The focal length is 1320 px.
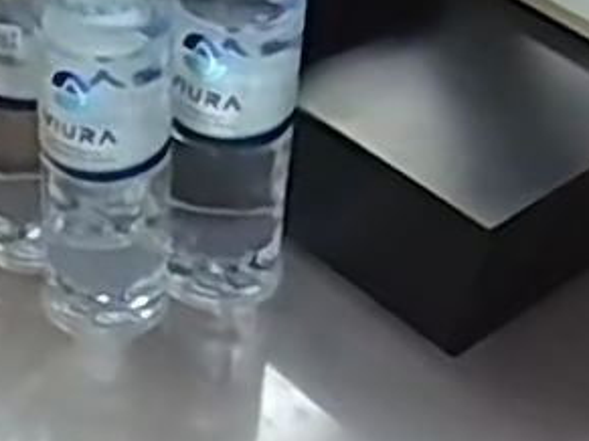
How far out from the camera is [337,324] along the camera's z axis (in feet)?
2.24

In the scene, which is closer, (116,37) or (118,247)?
(116,37)

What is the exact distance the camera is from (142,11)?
0.58 meters

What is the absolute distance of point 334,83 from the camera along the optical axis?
673mm

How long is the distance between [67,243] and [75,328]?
0.147ft

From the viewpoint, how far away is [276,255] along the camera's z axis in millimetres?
702

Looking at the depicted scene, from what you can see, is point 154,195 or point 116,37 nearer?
point 116,37

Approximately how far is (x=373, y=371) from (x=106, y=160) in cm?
18.9

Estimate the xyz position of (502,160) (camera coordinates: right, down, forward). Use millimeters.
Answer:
(97, -28, 647)

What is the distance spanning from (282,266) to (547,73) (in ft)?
0.55

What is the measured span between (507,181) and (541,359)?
0.10 m

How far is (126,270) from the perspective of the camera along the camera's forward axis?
2.234 feet

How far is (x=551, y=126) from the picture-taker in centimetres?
67.3

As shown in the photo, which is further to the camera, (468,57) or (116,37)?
(468,57)

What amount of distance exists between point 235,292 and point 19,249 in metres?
0.12

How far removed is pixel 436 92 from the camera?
2.242 feet

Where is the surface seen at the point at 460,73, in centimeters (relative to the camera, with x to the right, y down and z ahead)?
(8.4, -7.5, 69.8)

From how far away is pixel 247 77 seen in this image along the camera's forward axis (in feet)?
2.04

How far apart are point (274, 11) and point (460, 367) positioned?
195mm

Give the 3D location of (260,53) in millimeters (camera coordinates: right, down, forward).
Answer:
(-17, -78, 622)

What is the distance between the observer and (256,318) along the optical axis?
675 mm
